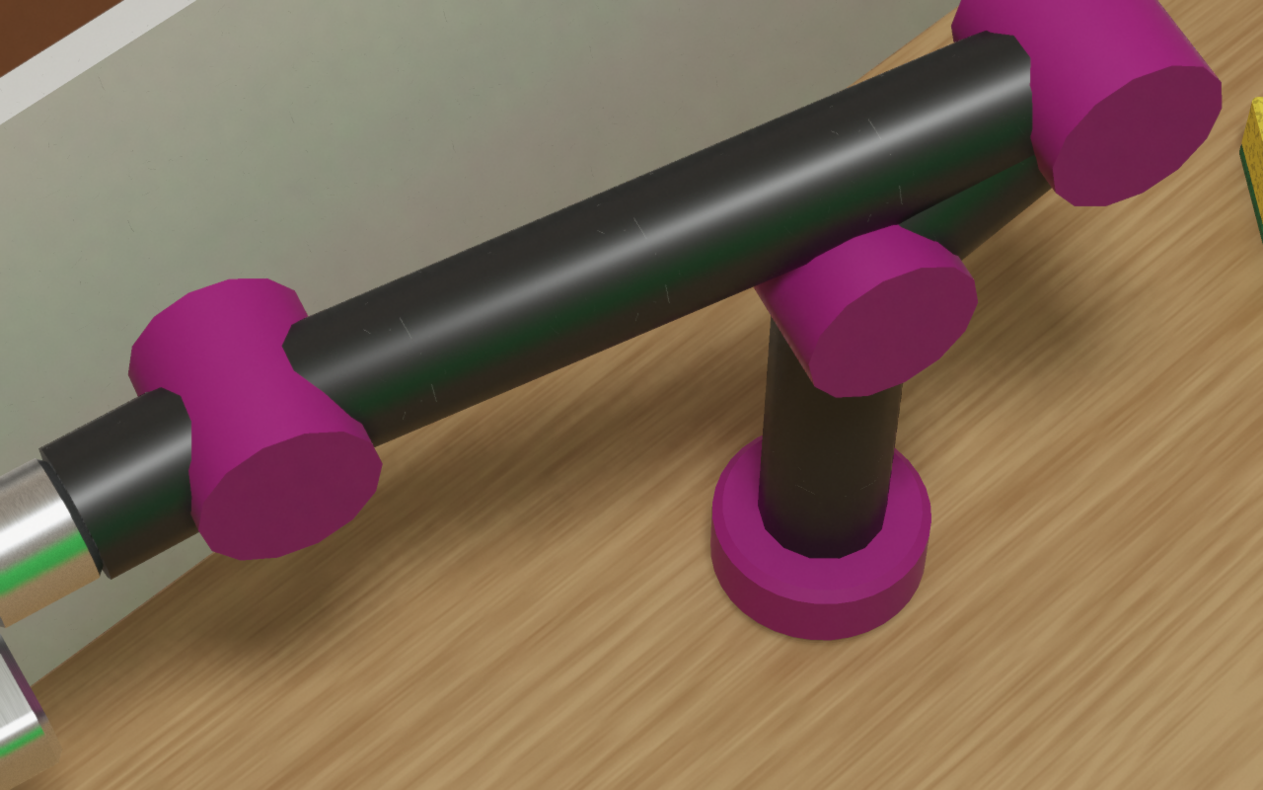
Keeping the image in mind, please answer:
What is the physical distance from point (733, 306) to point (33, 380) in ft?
1.002

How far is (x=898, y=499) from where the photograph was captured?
47.55 inches

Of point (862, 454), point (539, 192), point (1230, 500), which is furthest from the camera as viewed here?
point (539, 192)

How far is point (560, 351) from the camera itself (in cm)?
103.6

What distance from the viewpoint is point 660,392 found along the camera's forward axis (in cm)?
128.2

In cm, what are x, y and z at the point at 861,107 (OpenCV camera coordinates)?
(7.9, -9.9, 103.2)

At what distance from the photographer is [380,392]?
1028mm

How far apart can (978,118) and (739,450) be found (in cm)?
24.3

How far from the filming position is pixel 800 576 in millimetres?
1186

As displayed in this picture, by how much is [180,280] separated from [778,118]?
386mm

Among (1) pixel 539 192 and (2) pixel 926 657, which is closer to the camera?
(2) pixel 926 657

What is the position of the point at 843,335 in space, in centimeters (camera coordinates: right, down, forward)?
(7.4, -2.1, 104.7)

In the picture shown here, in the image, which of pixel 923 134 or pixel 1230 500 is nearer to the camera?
pixel 923 134

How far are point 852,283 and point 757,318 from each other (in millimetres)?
271

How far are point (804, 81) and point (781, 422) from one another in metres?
0.542

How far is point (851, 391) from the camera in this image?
107.7 cm

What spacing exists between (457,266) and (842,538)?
22.6 centimetres

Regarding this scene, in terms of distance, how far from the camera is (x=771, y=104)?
1.631 meters

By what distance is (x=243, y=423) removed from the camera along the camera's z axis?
3.315 ft

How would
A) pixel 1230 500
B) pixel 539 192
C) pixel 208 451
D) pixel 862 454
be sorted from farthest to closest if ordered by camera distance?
pixel 539 192 > pixel 1230 500 > pixel 862 454 > pixel 208 451

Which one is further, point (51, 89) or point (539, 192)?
point (539, 192)

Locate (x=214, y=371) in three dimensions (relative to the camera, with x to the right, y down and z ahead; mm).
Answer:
(-142, -8, 1024)

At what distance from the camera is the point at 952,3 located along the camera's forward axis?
1.715 m
